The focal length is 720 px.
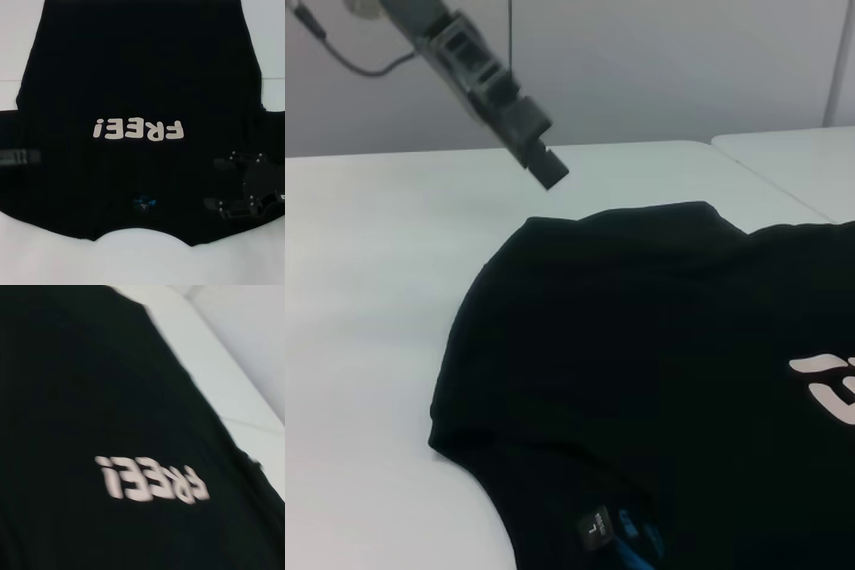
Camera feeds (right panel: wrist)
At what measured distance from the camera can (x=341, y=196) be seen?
24.98 inches

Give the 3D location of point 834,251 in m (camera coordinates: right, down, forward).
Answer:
(0.206, -0.026, 0.558)

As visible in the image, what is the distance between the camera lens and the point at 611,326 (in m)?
0.453

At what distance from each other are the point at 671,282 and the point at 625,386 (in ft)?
0.416

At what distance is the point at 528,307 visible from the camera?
46.7 centimetres

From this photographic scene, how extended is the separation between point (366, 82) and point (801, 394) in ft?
2.034

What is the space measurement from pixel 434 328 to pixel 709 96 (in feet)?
1.872

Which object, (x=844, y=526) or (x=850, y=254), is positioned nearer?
(x=844, y=526)

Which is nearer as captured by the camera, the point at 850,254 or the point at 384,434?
the point at 384,434

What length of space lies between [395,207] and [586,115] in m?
0.340

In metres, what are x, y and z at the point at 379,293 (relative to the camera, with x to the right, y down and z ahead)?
(-0.128, 0.005, 0.487)

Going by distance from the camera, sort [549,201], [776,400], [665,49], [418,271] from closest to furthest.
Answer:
[776,400] < [418,271] < [549,201] < [665,49]

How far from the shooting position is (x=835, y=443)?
1.202ft

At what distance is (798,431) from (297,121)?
2.206 feet

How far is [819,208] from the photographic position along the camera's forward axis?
654 mm

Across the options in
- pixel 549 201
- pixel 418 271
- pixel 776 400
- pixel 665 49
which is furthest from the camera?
pixel 665 49

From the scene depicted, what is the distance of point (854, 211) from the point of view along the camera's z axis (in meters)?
0.651

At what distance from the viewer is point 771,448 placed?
361 millimetres

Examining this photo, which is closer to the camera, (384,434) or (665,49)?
(384,434)

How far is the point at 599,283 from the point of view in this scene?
499mm

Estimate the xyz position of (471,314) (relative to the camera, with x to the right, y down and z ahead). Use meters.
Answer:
(-0.062, 0.018, 0.454)

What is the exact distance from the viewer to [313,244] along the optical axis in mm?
548

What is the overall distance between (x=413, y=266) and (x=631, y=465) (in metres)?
0.249
